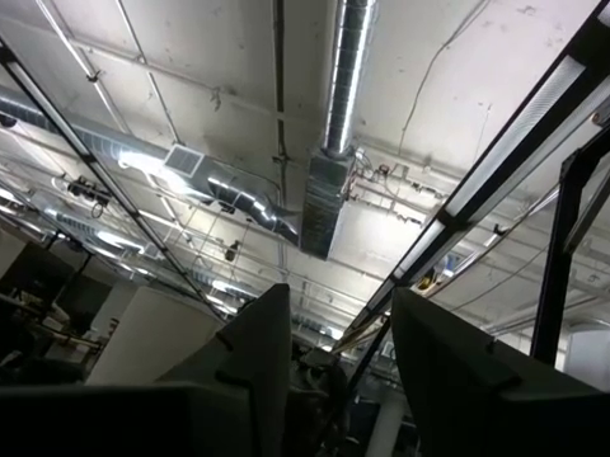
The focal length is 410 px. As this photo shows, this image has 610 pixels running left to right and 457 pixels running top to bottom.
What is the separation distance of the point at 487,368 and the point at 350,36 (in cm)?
210.7

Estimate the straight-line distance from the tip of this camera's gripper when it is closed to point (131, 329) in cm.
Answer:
54.4

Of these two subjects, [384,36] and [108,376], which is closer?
[108,376]

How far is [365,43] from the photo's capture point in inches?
77.71

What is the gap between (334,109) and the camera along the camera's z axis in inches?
93.52

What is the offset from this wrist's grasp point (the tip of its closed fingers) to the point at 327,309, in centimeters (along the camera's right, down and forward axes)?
(29.8, 110.0, 559.7)

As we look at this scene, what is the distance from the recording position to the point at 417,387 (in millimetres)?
87

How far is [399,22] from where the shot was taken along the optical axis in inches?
79.75

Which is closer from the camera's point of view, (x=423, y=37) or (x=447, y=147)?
(x=423, y=37)

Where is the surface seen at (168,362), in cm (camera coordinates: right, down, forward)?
(-19.1, 18.7, 57.2)

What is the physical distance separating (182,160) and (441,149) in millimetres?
2220

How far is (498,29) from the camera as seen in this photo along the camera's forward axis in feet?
6.121

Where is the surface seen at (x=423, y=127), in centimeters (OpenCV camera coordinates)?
(72.4, -61.6, 250.5)

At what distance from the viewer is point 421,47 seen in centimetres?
208.5

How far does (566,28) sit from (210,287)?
530.4 centimetres

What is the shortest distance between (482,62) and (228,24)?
1.474 metres

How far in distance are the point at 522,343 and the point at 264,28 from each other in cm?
379.0

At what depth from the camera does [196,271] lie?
605.7cm

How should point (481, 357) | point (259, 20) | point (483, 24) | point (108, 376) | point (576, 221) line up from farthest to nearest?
1. point (259, 20)
2. point (483, 24)
3. point (576, 221)
4. point (108, 376)
5. point (481, 357)

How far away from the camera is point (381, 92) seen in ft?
7.932

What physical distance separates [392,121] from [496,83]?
65.7 centimetres

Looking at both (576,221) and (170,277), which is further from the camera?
(170,277)

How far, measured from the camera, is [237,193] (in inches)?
146.01

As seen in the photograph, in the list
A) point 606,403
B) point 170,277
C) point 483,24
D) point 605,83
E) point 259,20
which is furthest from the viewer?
point 170,277

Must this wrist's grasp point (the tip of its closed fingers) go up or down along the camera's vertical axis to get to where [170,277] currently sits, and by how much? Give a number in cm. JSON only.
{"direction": "down", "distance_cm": 70.6}

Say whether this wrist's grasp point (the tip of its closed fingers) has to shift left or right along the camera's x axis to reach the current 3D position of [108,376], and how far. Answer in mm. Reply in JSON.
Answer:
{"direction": "left", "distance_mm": 276}

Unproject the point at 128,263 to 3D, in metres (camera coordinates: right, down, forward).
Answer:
(-2.537, 0.505, 5.934)
